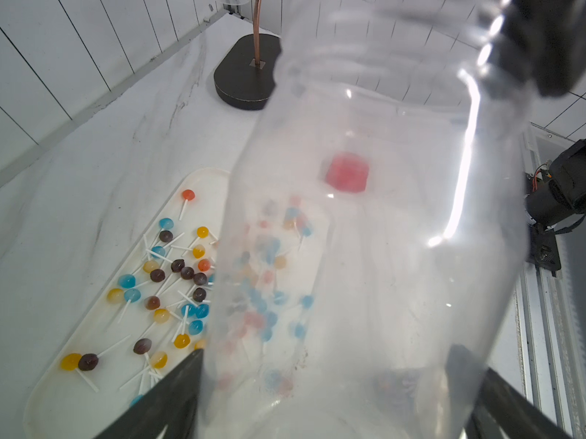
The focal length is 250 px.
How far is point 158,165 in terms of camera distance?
1.251 ft

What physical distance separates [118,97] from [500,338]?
66.3 centimetres

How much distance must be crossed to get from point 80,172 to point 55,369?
222 millimetres

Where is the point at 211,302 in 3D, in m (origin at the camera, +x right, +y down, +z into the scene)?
(-0.087, 0.086, 0.288)

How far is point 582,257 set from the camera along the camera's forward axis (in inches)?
14.50

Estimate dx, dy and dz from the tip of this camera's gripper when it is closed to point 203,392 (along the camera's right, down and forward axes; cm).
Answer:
(-4.5, 0.9, 0.1)

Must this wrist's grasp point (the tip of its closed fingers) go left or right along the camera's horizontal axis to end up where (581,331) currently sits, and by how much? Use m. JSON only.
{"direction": "right", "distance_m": 0.417}

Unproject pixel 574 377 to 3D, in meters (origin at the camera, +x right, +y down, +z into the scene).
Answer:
(0.380, 0.201, 0.282)

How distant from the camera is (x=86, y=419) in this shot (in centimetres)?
24.7

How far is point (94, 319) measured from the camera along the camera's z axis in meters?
0.283

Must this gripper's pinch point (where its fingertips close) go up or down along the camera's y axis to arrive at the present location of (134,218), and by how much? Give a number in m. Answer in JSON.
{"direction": "up", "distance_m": 0.051}

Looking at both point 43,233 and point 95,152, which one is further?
point 95,152

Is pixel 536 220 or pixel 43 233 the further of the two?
pixel 536 220

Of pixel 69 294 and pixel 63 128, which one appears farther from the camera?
pixel 63 128

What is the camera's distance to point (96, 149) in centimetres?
38.5

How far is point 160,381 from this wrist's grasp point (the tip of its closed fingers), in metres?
0.055

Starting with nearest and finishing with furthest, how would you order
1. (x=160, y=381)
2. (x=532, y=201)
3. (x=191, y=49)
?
(x=160, y=381) < (x=532, y=201) < (x=191, y=49)

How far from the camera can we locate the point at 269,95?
44.7cm

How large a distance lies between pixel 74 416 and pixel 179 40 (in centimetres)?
59.6

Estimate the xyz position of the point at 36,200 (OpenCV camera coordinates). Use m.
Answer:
(-0.303, -0.022, 0.344)

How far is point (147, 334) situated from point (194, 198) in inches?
6.31

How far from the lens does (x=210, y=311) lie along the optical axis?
280mm

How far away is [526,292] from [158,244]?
52.5 centimetres

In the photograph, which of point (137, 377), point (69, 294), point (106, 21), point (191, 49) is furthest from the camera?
point (191, 49)

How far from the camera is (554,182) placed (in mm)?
343

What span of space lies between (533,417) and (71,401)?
1.119 feet

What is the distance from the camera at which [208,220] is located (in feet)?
1.131
